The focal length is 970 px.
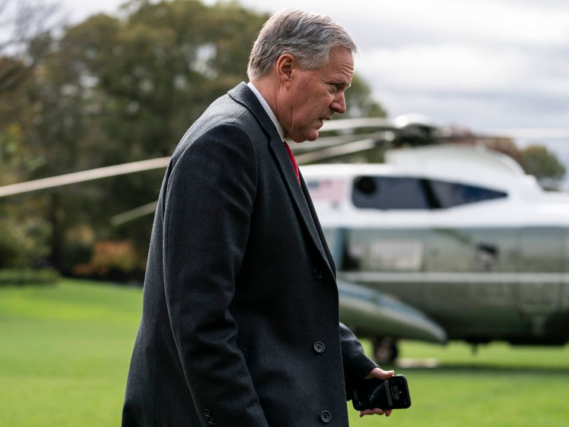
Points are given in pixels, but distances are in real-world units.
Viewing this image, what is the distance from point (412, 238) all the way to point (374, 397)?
1009 centimetres

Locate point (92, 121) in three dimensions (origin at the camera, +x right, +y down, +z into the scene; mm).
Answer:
(-7649, -3678, 38819)

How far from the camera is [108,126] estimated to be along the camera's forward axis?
37.6 metres

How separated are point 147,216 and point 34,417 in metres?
29.8

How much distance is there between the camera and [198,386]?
2.05m

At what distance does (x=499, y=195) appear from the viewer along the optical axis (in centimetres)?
1250

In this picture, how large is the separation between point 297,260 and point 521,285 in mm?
10532

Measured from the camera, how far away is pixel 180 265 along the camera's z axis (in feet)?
6.81

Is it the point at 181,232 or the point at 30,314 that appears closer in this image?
the point at 181,232

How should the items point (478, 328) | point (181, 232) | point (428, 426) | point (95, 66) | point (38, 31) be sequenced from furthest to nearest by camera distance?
point (95, 66) → point (38, 31) → point (478, 328) → point (428, 426) → point (181, 232)

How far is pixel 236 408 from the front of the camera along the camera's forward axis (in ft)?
6.65

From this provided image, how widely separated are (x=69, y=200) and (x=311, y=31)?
1581 inches

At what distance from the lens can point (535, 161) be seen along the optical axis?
5643cm

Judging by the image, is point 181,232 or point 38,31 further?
point 38,31

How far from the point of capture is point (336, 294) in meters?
2.26

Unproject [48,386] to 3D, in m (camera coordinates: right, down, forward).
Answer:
(-2.43, 1.78, 10.04)

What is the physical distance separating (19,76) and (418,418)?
1855 centimetres

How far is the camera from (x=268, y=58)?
2312 millimetres

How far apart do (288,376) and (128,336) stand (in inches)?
672

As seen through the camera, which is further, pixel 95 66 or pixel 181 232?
pixel 95 66

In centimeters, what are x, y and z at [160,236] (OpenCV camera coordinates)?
(-29, 5, 225)

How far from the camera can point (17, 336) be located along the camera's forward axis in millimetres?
17255

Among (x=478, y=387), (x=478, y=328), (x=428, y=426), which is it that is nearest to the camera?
(x=428, y=426)
